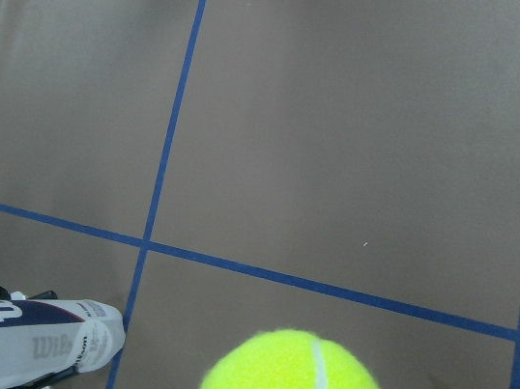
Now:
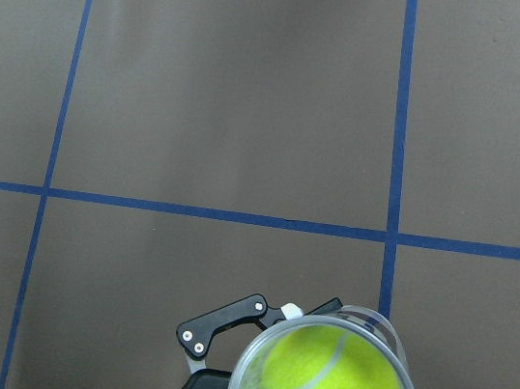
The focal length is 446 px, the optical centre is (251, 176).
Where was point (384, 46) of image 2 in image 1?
[164, 98]
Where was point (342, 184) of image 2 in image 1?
[120, 201]
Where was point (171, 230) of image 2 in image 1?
[5, 226]
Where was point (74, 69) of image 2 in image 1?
out of view
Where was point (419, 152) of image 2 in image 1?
[172, 181]
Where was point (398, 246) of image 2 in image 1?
[148, 251]
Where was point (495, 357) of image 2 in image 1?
[192, 336]
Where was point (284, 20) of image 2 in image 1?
[103, 69]
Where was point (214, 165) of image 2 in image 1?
[40, 178]
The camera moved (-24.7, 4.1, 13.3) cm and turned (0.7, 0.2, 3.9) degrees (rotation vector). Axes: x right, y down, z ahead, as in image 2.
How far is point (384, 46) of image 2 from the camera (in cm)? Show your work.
In image 1: (164, 98)
Lens distortion: small
Without the rotation = (164, 98) rotated by (-0.7, -0.2, -3.9) degrees = (158, 110)
Shift in x = 158 - 384 = -226 px
Pixels from centre = 158 - 251 = -93 px
Depth = (focal length · move right - pixels from centre · move ahead) / shift = (446 · (-24.7) - (-93) · 13.3) / (-226) = (-11016.2 - (-1236.9)) / (-226) = -9779.3 / (-226) = 43.3 cm
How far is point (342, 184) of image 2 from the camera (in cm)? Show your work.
In image 1: (120, 201)
Lens distortion: small
Without the rotation = (120, 201) rotated by (-0.7, -0.2, -3.9) degrees = (120, 215)
Shift in x = 120 - 342 = -222 px
Pixels from centre = 120 - 251 = -131 px
Depth = (focal length · move right - pixels from centre · move ahead) / shift = (446 · (-24.7) - (-131) · 13.3) / (-222) = (-11016.2 - (-1742.3)) / (-222) = -9273.9 / (-222) = 41.8 cm
